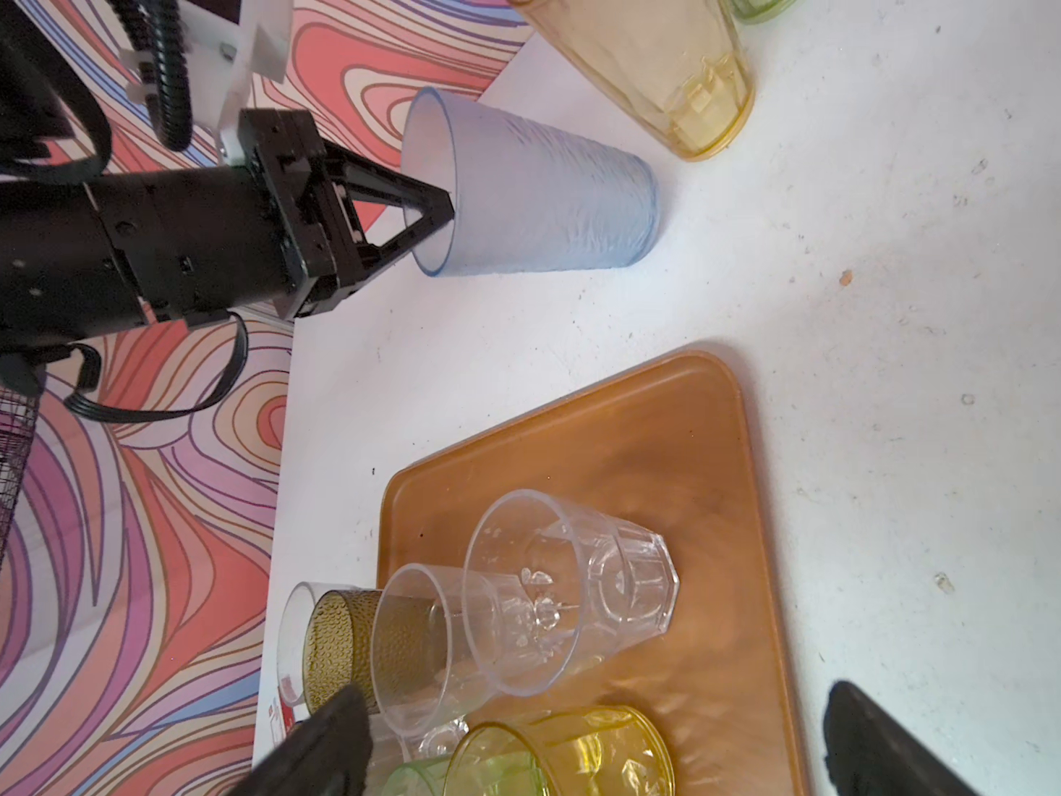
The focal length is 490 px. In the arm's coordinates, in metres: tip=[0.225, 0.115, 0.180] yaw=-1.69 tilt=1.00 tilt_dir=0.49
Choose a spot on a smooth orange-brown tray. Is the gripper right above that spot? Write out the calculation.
Smooth orange-brown tray: pixel (642, 447)
Spot straight below the gripper: (834, 640)
Offset right in the image: about -0.095 m
Offset up in the image: about 0.098 m
Image right, in the arm's axes = (cos(yaw), sin(yaw)) = (cos(-1.69), sin(-1.69)) = (-0.119, -0.993)
Image up, in the arm's axes = (-sin(yaw), cos(yaw)) = (0.993, -0.119)
Move = offset right * image right + offset up * image up = -0.095 * (-0.119, -0.993) + 0.098 * (0.993, -0.119) = (0.109, 0.083) m
New position = tip + move = (0.225, 0.115) + (0.109, 0.083) = (0.334, 0.198) m
Distance to move = sqrt(0.109^2 + 0.083^2) = 0.137 m
Lined up (within 0.02 m)? 0.137 >= 0.02, so no
